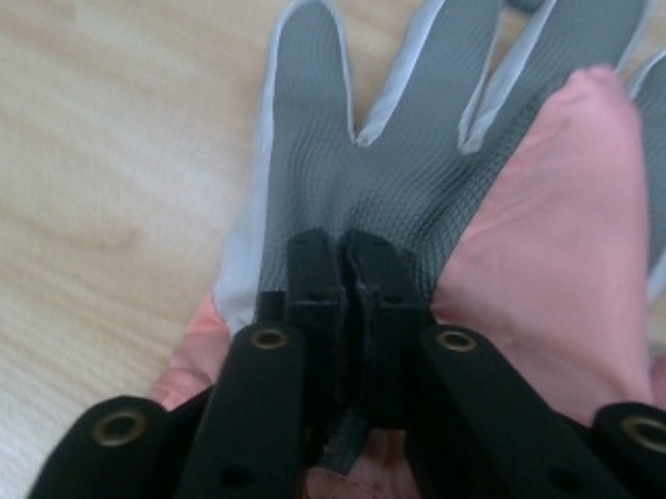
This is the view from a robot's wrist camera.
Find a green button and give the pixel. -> No green button in view.
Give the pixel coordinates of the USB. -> Not in frame.
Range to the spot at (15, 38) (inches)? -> 6 in.
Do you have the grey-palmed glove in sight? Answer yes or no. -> Yes.
